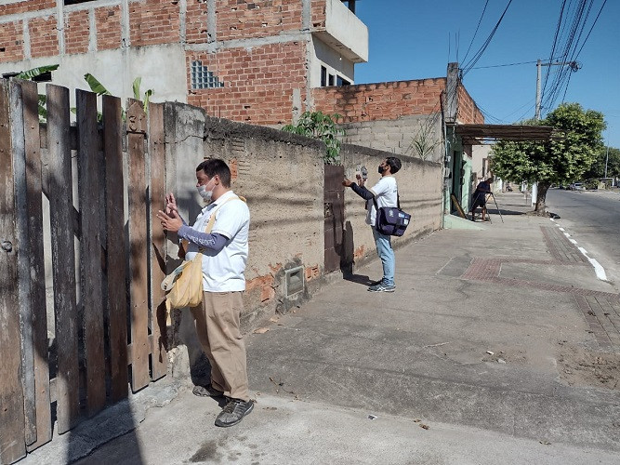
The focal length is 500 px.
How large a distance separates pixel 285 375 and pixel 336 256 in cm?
346

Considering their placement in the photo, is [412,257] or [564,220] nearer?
[412,257]

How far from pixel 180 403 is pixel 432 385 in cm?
189

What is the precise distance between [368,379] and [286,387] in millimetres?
650

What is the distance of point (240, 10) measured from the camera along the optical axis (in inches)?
600

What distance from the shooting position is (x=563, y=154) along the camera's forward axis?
20209mm

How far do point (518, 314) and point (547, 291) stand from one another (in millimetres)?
1507

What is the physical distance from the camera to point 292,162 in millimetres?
5658

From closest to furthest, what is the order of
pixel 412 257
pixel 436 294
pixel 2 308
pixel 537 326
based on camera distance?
pixel 2 308
pixel 537 326
pixel 436 294
pixel 412 257

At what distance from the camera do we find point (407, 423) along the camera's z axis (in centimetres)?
334

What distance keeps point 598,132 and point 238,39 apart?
14.9 m

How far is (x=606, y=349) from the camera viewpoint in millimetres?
4692

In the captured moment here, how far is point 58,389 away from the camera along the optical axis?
2876 millimetres

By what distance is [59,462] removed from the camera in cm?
272

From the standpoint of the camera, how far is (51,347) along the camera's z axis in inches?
179

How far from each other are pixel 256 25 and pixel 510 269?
10.8 meters

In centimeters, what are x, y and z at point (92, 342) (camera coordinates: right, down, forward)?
(-135, 68, 306)

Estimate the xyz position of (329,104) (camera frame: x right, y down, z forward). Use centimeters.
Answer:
(60, -393, 1528)

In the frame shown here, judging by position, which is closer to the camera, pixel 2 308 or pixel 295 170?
pixel 2 308

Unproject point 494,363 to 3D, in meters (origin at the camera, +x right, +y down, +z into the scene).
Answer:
(1.58, 1.13, 4.30)

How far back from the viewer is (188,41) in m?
15.7

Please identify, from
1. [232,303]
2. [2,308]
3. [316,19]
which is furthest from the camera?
[316,19]

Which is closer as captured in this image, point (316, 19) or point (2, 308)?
point (2, 308)
